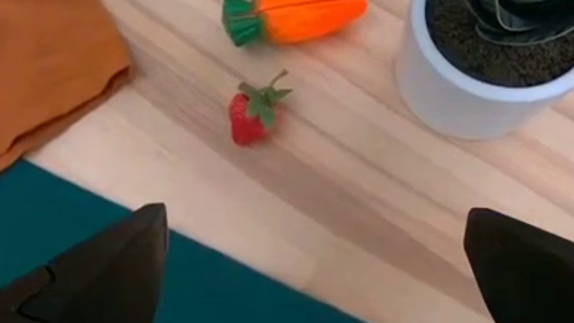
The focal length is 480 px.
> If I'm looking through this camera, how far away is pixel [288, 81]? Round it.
Approximately 32 centimetres.
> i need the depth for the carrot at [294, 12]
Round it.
Approximately 30 centimetres.
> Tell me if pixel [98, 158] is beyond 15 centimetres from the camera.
Yep.
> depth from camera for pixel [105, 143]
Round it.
Approximately 32 centimetres.
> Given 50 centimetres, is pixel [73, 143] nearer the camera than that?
Yep.
